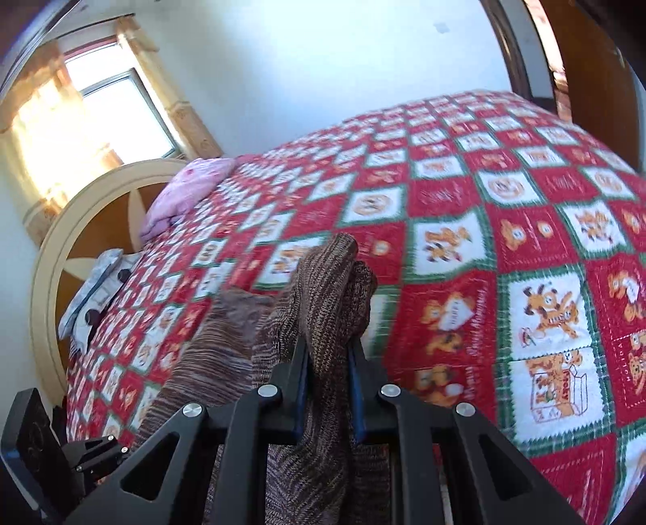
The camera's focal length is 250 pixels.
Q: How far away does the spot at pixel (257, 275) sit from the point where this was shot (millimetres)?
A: The depth is 327mm.
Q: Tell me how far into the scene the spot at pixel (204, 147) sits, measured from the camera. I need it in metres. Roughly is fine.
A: It's roughly 1.49m from the lens.
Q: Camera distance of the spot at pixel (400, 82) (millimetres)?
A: The spot at pixel (400, 82) sits about 1340mm away.
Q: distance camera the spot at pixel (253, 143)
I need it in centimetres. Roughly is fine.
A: Depth: 194cm.
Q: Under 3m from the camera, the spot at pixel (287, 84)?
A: yes
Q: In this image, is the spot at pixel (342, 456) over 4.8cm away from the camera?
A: yes
